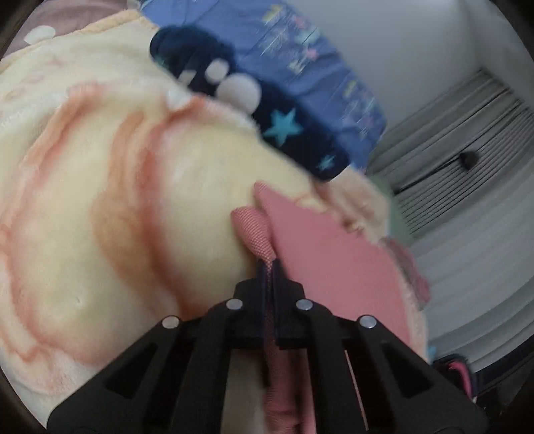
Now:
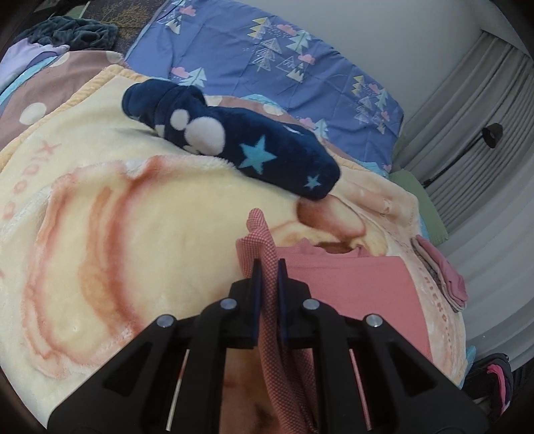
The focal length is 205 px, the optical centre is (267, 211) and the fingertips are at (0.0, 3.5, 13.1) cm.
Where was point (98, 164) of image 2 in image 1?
[133, 82]
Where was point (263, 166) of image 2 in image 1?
[286, 138]
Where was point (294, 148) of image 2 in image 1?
[317, 127]
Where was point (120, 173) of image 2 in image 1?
[160, 99]
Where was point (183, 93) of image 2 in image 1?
[225, 46]
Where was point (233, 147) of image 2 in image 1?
[265, 112]
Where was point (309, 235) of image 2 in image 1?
[324, 210]
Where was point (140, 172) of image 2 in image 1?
[182, 106]
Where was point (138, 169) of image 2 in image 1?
[180, 102]
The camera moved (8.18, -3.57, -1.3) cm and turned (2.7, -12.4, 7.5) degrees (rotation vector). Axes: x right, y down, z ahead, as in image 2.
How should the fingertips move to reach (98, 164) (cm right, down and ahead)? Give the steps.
In image 1: (133, 82)
Lens distortion: too large to triangulate
Depth by eye: about 15.3 cm
Right of the camera: about -17.4 cm
Down from the camera: about -4.9 cm
Offset = (right, down, depth) - fingertips = (-17.4, -4.9, 15.3) - (0.0, 3.5, 13.1) = (-17.4, -8.4, 2.2) cm
Between the fingers? no
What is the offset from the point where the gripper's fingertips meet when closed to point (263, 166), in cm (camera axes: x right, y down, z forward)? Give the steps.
In image 1: (286, 138)
Lens distortion: small
Corrected for the turn = (286, 138) rotated by (-2.7, 12.4, -7.5) degrees = (322, 141)
Disparity in x = 322 - 263 = 59 px
Pixels from centre = 322 - 267 = 55 px
Depth = (focal length * move right - pixels from centre * move ahead) / disparity = (205 * 8.18 - 55 * (-1.3)) / 59 = (1676.9 - (-71.5)) / 59 = 1748.4 / 59 = 29.6 cm
Right of the camera: about -0.5 cm
Down from the camera: about -6.7 cm
Offset = (right, down, depth) - fingertips = (-0.5, -6.7, 29.6) - (0.0, 3.5, 13.1) = (-0.5, -10.2, 16.5) cm
Between the fingers? no
